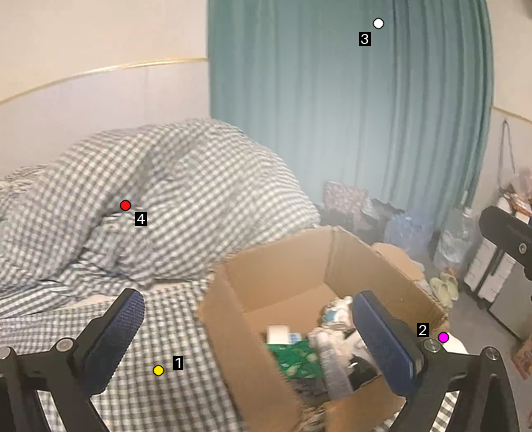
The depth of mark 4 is 464 mm.
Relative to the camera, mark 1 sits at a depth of 345 mm.
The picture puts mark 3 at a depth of 1490 mm.
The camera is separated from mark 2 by 244 mm.
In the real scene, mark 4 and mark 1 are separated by 328 mm, point to point.
